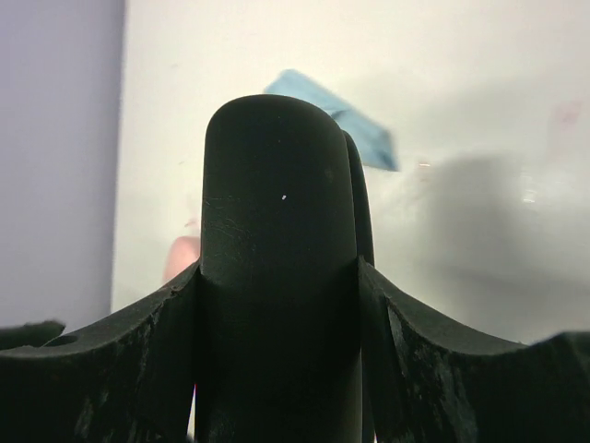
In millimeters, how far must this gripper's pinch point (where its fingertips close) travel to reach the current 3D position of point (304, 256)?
31

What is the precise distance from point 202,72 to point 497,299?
1.415 feet

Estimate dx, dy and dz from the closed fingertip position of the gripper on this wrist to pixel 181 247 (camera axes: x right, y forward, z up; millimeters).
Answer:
(-133, 283, -9)

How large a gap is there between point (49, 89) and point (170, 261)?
45.3 cm

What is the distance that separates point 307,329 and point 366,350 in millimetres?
26

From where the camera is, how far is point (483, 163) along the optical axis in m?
0.218

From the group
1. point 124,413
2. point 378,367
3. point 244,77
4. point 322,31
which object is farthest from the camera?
point 244,77

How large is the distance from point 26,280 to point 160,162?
360 mm

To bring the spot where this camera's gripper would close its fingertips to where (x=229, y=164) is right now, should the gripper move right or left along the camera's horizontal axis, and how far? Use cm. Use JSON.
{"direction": "left", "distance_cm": 1.8}

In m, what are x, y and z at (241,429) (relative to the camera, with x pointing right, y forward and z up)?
(-0.017, 0.110, -0.063)

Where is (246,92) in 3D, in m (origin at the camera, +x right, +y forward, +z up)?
(-0.056, 0.398, 0.144)

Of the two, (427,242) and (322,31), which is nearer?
(427,242)

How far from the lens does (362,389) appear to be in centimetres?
13.0

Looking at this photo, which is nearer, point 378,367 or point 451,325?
point 451,325

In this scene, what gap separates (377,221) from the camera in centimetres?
27.3

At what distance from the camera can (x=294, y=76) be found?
0.339m

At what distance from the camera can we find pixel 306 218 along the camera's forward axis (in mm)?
123

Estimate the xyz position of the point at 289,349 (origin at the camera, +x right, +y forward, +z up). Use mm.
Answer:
(-3, 115, -40)

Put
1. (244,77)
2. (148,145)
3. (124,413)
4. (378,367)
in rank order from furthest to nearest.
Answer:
(148,145) → (244,77) → (378,367) → (124,413)

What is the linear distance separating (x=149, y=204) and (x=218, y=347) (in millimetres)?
525

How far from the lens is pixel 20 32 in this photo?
608 mm

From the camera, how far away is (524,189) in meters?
0.203

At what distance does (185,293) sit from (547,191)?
19.3 cm

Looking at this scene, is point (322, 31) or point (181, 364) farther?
point (322, 31)

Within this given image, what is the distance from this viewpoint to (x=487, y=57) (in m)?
0.217

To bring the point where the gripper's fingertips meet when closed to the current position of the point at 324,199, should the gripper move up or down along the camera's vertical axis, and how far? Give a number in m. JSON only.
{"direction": "up", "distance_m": 0.028}

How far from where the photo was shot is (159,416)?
0.302 ft
